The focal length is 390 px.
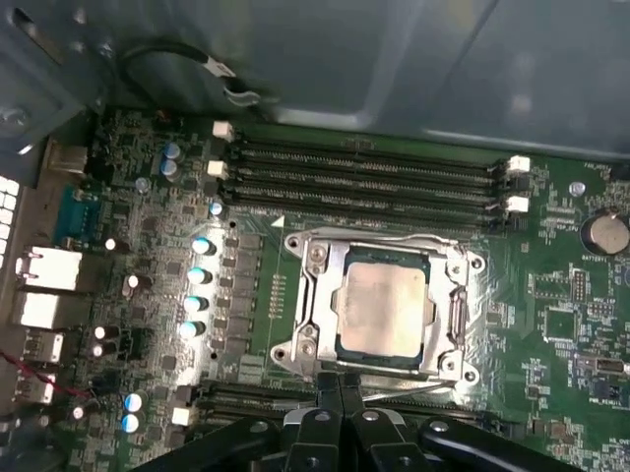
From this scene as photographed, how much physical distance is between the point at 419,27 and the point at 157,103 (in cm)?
13.2

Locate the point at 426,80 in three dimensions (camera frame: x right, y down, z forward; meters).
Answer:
(0.046, -0.065, 0.158)

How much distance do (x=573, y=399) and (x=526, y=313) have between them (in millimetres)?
47

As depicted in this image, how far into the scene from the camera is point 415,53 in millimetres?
143

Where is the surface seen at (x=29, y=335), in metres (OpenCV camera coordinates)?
(-0.128, 0.043, 0.175)

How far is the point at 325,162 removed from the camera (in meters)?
0.203

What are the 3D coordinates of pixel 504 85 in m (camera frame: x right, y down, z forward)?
(0.077, -0.062, 0.155)

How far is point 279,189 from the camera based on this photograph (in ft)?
0.659

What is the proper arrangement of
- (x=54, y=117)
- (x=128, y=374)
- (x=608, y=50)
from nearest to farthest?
(x=608, y=50), (x=54, y=117), (x=128, y=374)

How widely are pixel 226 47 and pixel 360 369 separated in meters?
0.153

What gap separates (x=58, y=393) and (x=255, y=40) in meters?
0.177

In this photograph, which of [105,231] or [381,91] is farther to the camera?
[105,231]

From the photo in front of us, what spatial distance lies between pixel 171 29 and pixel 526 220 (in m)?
0.185

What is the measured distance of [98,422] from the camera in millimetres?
185

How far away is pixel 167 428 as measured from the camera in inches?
7.23

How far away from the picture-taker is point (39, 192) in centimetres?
17.4

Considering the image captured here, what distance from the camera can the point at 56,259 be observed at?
6.59 inches

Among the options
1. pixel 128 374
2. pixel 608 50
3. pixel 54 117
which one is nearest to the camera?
pixel 608 50

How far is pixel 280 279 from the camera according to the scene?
19.6 centimetres

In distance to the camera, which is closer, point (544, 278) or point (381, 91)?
point (381, 91)

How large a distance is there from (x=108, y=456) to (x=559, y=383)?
22.2cm

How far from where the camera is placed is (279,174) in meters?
0.203

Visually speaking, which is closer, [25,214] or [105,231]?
[25,214]
